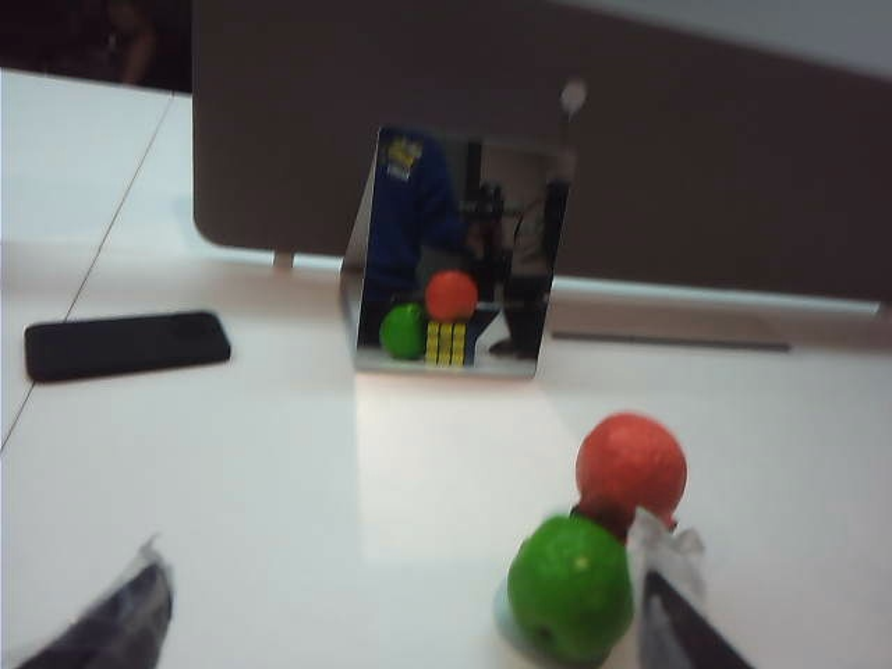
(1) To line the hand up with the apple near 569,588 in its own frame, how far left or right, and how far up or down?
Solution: 7.3 cm right / 23.3 cm down
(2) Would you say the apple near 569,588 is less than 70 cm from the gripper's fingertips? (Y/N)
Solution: Y
